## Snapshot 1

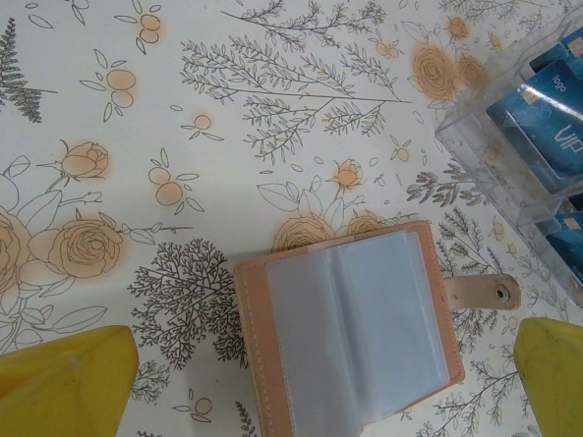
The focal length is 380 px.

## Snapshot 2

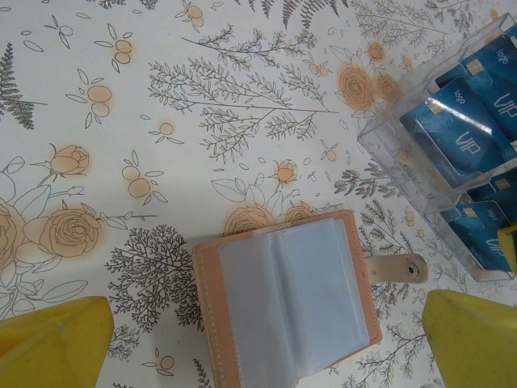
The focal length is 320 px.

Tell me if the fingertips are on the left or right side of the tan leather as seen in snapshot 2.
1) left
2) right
1

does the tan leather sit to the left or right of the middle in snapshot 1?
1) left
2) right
2

